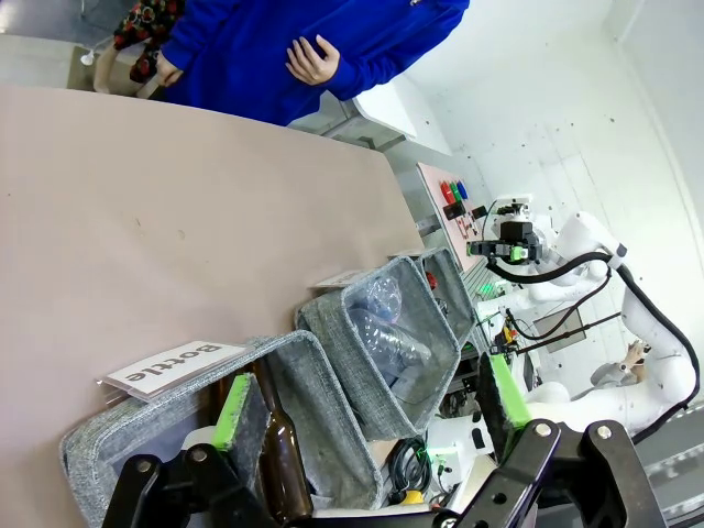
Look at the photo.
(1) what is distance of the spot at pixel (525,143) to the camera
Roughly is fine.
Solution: around 2.98 m
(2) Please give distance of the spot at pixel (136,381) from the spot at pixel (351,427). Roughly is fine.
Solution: around 0.24 m
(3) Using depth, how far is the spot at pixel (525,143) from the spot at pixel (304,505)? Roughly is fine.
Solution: around 3.29 m
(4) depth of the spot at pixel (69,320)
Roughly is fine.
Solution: around 0.27 m
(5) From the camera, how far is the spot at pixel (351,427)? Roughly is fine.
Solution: around 0.43 m
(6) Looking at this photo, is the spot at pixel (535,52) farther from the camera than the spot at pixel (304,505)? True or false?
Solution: true
